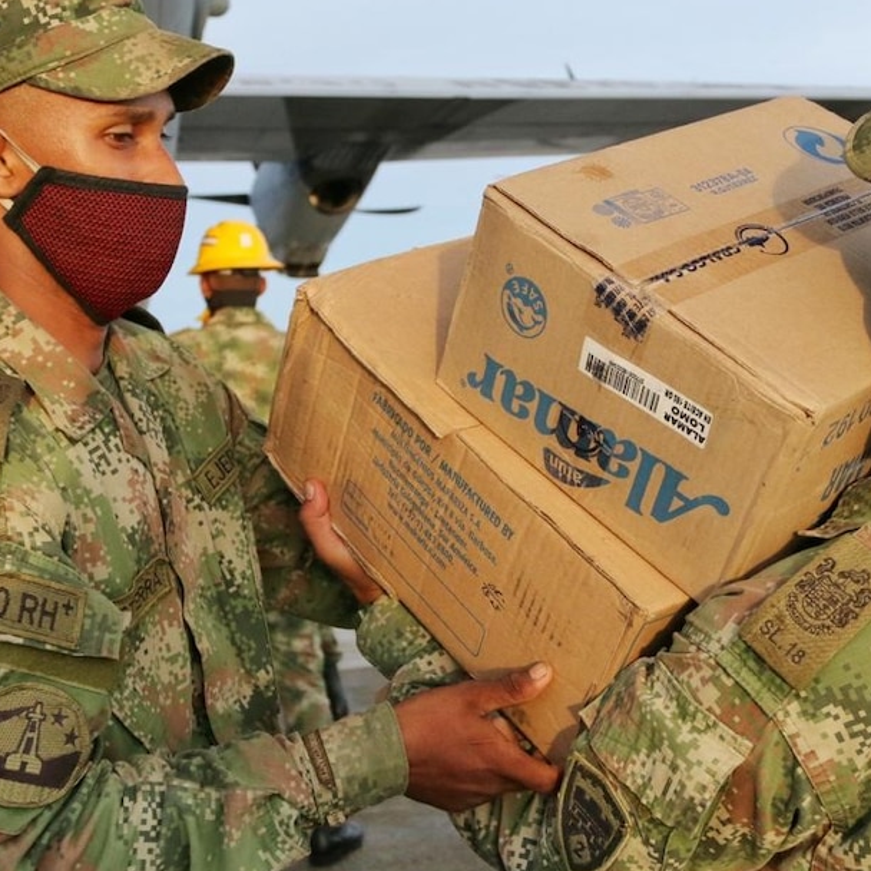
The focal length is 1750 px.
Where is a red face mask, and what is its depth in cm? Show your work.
Location: (99, 235)
Edges: (16, 199), (171, 265)
Size in pixels = sqrt((171 - 16)^2 + (265 - 199)^2) = 168 px
Actual size ≈ 12.5 cm
Distance = focal length * actual size / size in pixels = 1750 * 12.5 / 168 = 130.2 cm
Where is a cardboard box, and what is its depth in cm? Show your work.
Location: (454, 493)
Edges: (301, 288), (600, 685)
Size in pixels = sqrt((600 - 301)^2 + (685 - 288)^2) = 497 px
Actual size ≈ 35.5 cm
Distance = focal length * actual size / size in pixels = 1750 * 35.5 / 497 = 125.0 cm
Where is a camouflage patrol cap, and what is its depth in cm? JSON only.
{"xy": [46, 49], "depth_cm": 123.2}
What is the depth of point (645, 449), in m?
1.134
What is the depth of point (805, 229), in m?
1.207
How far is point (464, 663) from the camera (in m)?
1.258
